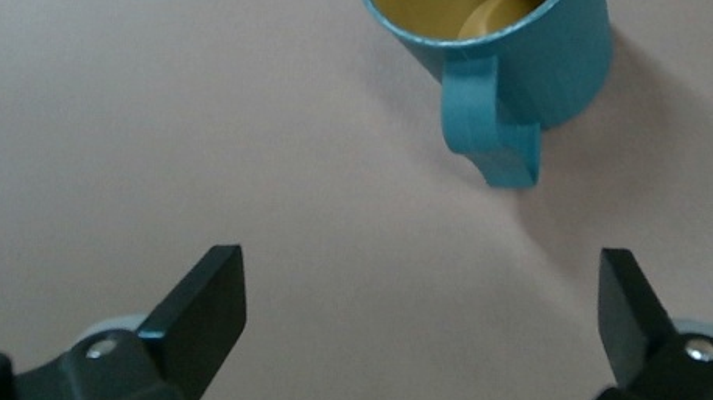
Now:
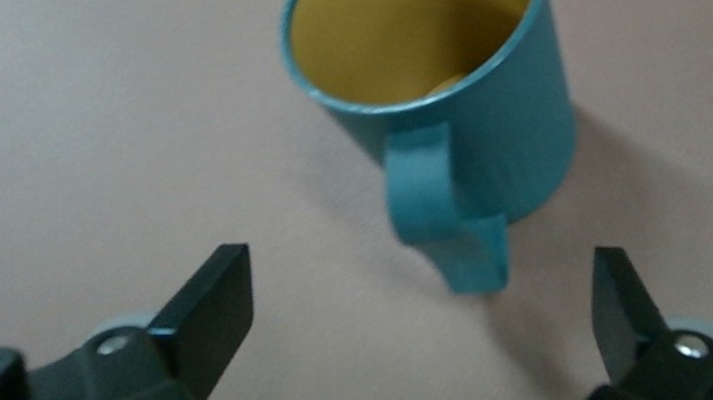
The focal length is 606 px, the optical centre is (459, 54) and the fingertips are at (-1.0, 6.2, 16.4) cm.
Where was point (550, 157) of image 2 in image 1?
[585, 80]
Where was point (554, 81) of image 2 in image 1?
[596, 19]
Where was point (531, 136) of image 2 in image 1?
[569, 65]
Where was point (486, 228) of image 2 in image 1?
[522, 137]
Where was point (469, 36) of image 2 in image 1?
out of view
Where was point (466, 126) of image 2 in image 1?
[513, 59]
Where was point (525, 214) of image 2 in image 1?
[558, 123]
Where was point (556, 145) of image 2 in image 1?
[591, 71]
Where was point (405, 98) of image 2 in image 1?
[461, 29]
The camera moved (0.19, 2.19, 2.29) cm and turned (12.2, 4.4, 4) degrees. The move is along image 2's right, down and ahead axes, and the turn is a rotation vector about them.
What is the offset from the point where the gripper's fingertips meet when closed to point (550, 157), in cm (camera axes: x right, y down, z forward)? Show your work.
Match in image 1: (585, 80)
Lens distortion: small
Corrected for the turn = (585, 80) rotated by (-12.2, -4.4, -4) degrees = (546, 204)
Parallax in y = 204 - 157 = 47 px
Pixels from centre = 204 - 54 = 150 px
Depth = (focal length * move down - pixels from centre * move ahead) / parallax = (606 * 2.19 - 150 * 2.29) / 47 = (1327.14 - 343.5) / 47 = 983.64 / 47 = 20.9 cm
Right of the camera = (x - centre x) * depth / focal length = (550 - 459) * 20.9 / 606 = 3.1 cm
Down from the camera = (y - centre y) * depth / focal length = (157 - 54) * 20.9 / 606 = 3.6 cm
Offset = (right, down, depth) - fingertips = (3.1, 3.6, 20.9) - (-1.0, 6.2, 16.4) = (4.1, -2.6, 4.5) cm
If I closed now, would that point be between the fingertips? no
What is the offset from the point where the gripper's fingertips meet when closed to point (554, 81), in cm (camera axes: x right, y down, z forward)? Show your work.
Match in image 1: (596, 19)
Lens distortion: small
Corrected for the turn = (596, 19) rotated by (-12.2, -4.4, -4) degrees = (550, 140)
Parallax in y = 140 - 81 = 59 px
Pixels from centre = 140 - 54 = 86 px
Depth = (focal length * move down - pixels from centre * move ahead) / parallax = (606 * 2.19 - 86 * 2.29) / 59 = (1327.14 - 196.94) / 59 = 1130.2 / 59 = 19.2 cm
Right of the camera = (x - centre x) * depth / focal length = (554 - 459) * 19.2 / 606 = 3.0 cm
Down from the camera = (y - centre y) * depth / focal length = (81 - 54) * 19.2 / 606 = 0.9 cm
Offset = (right, down, depth) - fingertips = (3.0, 0.9, 19.2) - (-1.0, 6.2, 16.4) = (4.0, -5.3, 2.8) cm
If I closed now, would that point be between the fingertips? no
